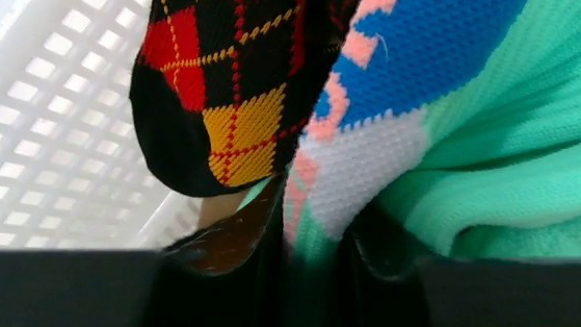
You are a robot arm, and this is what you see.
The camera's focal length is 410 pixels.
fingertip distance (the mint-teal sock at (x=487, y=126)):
66 millimetres.
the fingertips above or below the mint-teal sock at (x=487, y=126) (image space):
Below.
